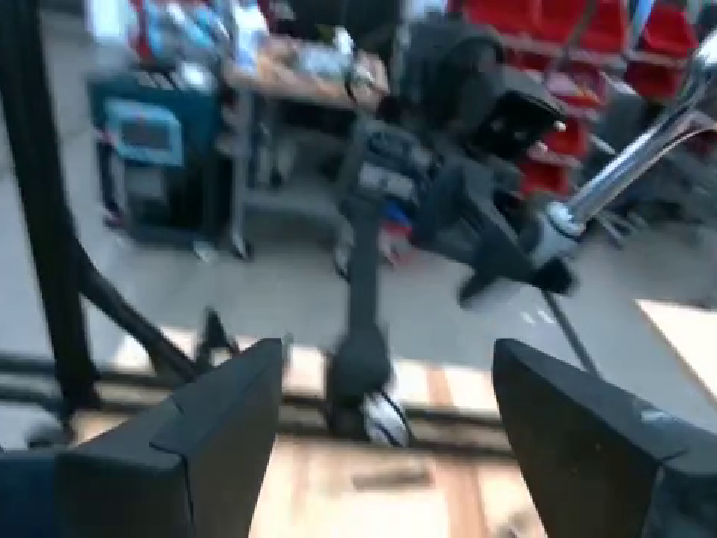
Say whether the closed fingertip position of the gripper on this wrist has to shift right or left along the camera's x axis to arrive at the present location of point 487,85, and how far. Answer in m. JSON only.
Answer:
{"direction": "right", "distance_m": 0.075}

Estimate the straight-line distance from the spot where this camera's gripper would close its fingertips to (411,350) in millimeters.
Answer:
2207

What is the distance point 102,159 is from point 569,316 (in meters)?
2.619

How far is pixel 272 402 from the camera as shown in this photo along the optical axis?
0.094 m

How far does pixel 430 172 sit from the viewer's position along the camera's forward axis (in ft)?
0.992

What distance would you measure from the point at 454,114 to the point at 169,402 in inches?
12.46

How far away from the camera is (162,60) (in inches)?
86.00

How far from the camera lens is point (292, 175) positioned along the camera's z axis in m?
2.889

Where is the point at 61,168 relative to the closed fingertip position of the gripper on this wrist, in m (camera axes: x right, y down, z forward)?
(-0.310, -0.122, 0.370)

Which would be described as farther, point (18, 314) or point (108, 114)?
point (108, 114)

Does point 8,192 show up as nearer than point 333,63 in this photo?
No

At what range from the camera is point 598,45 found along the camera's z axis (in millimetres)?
3035

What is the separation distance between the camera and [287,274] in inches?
102.05

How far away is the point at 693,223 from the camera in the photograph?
374.6cm

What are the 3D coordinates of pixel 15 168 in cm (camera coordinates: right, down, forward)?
(-33.3, -9.8, 45.3)

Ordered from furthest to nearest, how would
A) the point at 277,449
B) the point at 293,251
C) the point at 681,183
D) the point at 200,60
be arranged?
the point at 681,183
the point at 293,251
the point at 200,60
the point at 277,449

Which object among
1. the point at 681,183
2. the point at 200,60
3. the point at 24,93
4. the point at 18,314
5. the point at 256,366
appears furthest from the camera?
the point at 681,183

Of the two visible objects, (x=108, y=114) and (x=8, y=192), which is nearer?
(x=108, y=114)

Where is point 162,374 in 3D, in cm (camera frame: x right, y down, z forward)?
(-28.9, 15.5, 69.6)

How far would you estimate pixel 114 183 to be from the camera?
2.423 m

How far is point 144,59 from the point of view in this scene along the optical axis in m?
2.211

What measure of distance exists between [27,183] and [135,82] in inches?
77.79

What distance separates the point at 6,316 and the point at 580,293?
2.994 metres

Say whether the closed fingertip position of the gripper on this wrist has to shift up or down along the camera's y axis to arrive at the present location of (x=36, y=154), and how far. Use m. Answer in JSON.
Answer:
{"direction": "up", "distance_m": 0.129}

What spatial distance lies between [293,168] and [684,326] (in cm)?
220.1

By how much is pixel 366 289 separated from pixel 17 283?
2178 millimetres

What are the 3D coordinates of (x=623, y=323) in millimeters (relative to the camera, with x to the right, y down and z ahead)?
(1489, 308, 2746)
